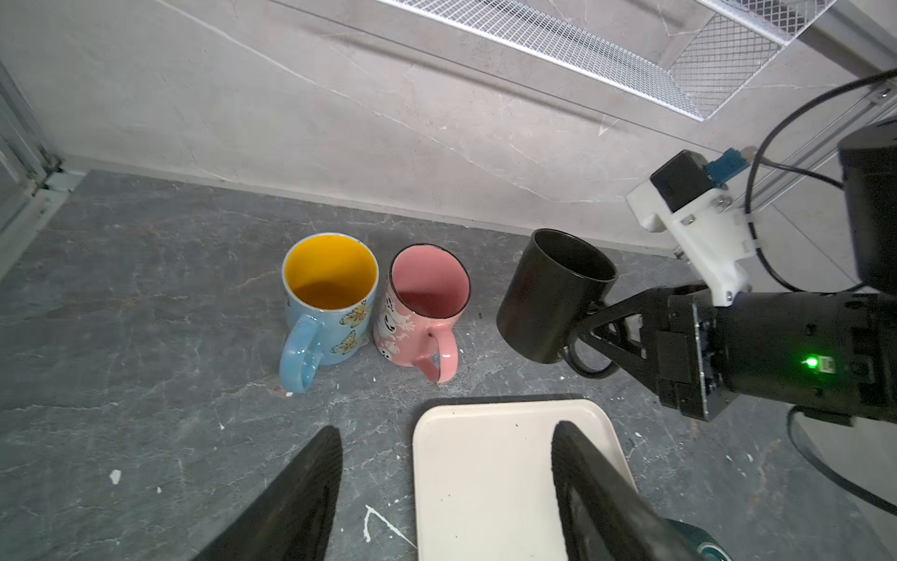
For the black mug located at x=565, y=275 and the blue butterfly mug located at x=328, y=271, which is farther from the gripper's fingertips?

the blue butterfly mug

What is the depth of the black mug located at x=565, y=275 relative to the pink mug located at x=428, y=289, as seen from the camera: closer or farther?

closer

Which horizontal direction does the black mug located at x=565, y=275 take toward the pink mug located at x=428, y=289 in this image, right or left?

left

